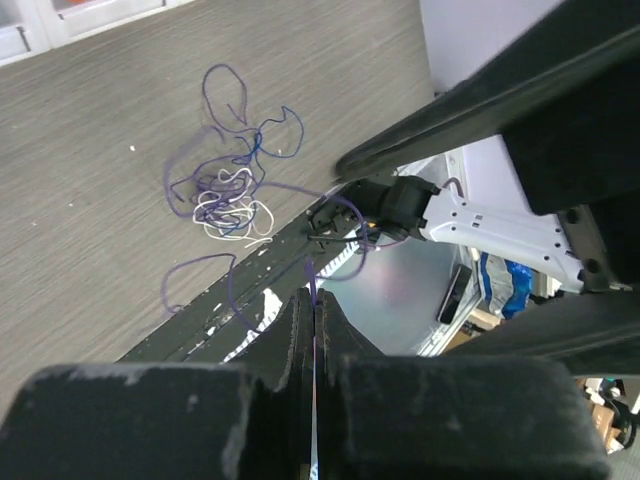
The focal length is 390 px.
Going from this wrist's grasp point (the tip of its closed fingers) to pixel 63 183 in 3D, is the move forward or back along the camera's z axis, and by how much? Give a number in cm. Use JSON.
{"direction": "forward", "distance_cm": 21.7}

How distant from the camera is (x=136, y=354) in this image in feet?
1.500

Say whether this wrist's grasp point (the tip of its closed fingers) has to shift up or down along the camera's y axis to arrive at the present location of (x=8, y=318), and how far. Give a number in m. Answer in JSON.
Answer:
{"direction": "down", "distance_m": 0.053}

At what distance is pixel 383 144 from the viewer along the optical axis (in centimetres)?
11.2

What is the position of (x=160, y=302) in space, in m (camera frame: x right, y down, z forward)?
(-0.190, 0.071, 0.462)

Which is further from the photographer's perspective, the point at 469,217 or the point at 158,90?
the point at 469,217

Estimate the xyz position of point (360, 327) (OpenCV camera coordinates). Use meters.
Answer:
(0.074, 0.160, 0.738)

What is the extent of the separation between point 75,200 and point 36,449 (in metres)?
0.413

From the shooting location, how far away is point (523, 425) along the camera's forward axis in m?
0.031

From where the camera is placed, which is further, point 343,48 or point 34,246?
point 343,48

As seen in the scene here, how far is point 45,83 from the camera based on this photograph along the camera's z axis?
1.113 feet

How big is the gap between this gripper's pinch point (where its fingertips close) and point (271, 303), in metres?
0.438

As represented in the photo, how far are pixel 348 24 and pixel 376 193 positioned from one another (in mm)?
240

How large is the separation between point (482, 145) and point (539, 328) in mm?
749

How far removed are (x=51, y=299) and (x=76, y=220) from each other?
0.082 metres

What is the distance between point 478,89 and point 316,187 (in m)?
0.483

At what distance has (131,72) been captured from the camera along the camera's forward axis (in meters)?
0.381

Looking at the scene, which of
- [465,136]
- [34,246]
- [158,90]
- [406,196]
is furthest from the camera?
[406,196]

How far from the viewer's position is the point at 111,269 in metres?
0.415

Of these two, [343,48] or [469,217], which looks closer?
[469,217]

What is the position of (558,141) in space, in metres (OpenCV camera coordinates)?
(0.081, -0.034, 0.133)

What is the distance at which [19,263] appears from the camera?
0.359 meters

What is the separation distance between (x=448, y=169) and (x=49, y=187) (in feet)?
2.278

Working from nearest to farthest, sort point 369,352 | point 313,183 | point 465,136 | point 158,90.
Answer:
point 369,352 → point 465,136 → point 158,90 → point 313,183

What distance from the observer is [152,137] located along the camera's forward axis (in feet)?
1.345

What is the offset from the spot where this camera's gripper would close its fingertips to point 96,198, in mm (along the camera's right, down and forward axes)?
(-221, -62, 239)

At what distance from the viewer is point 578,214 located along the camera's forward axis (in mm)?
144
